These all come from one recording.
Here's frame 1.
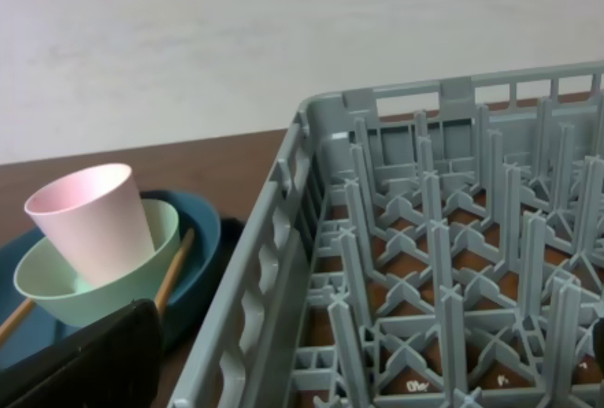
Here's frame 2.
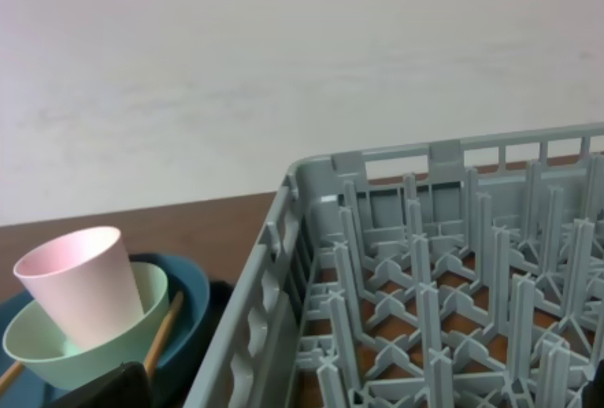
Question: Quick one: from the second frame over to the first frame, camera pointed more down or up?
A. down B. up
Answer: A

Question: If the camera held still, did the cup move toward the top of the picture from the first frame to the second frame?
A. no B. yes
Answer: A

